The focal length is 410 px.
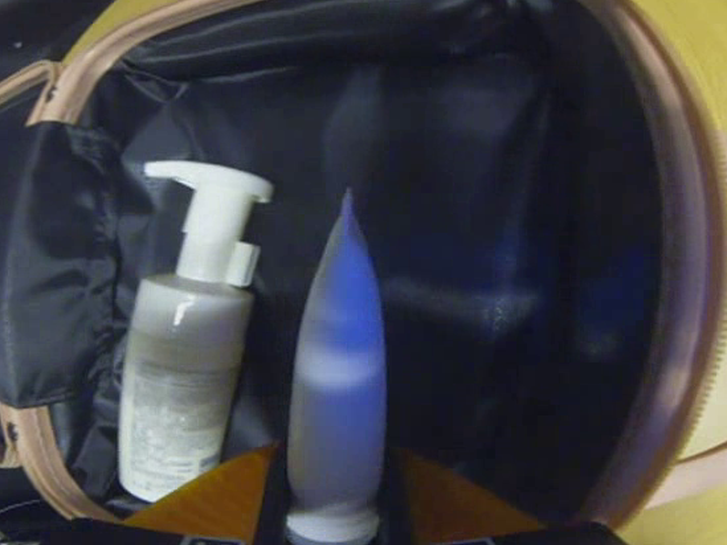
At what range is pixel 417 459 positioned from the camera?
0.425 ft

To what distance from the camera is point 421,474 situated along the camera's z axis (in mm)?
118

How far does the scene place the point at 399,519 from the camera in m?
0.088

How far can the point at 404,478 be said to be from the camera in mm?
115

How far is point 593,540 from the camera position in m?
0.059

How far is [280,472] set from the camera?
0.114 meters

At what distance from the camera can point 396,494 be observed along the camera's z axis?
103mm

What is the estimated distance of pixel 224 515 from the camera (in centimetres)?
8.3
